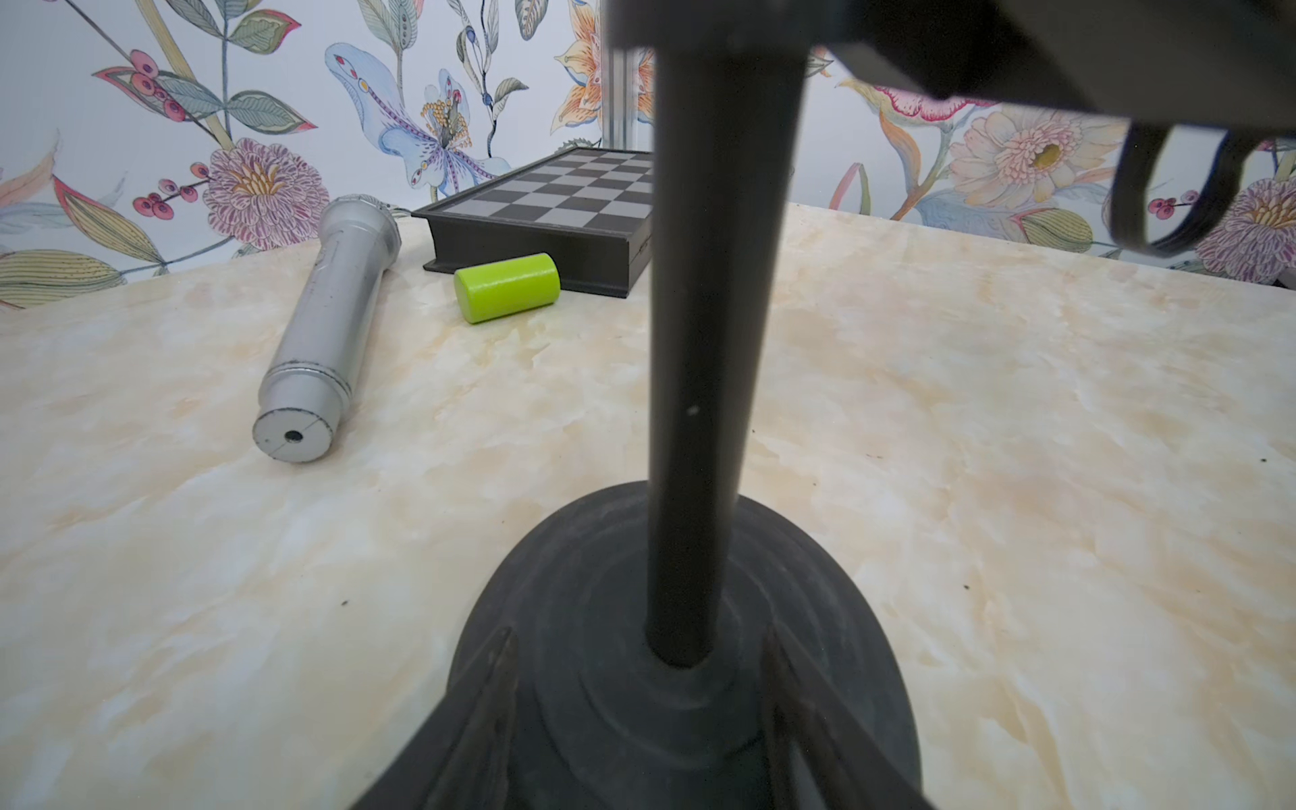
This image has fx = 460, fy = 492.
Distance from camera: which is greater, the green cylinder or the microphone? the green cylinder
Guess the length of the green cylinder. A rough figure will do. 6 centimetres
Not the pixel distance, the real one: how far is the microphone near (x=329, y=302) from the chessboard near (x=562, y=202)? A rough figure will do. 19 centimetres
